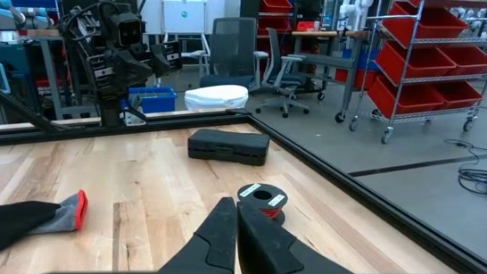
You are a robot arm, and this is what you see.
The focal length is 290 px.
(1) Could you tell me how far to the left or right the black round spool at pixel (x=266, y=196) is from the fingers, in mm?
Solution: Right 67 millimetres.
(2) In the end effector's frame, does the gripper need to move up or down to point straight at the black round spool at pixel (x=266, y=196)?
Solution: Down.
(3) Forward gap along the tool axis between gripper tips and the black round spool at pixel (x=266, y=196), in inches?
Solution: Around 10.3 inches.
